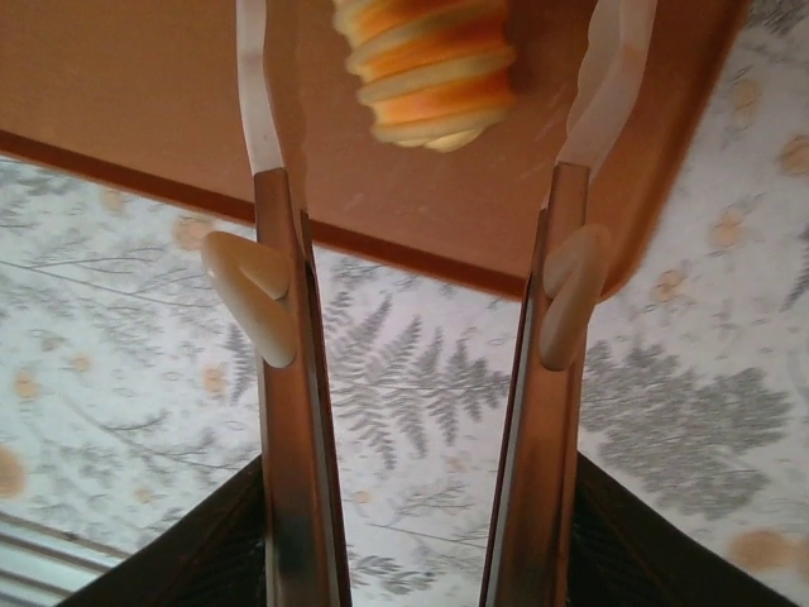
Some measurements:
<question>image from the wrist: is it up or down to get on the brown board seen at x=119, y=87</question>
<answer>up</answer>
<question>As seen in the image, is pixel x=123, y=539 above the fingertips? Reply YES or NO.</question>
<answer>NO</answer>
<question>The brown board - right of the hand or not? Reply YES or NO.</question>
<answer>NO</answer>
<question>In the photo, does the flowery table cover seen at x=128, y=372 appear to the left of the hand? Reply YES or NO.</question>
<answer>YES</answer>
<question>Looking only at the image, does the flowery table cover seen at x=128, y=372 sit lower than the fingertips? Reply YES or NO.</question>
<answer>NO</answer>
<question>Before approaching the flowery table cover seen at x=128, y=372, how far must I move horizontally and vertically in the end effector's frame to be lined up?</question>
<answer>left by 15.9 cm / down by 8.4 cm</answer>
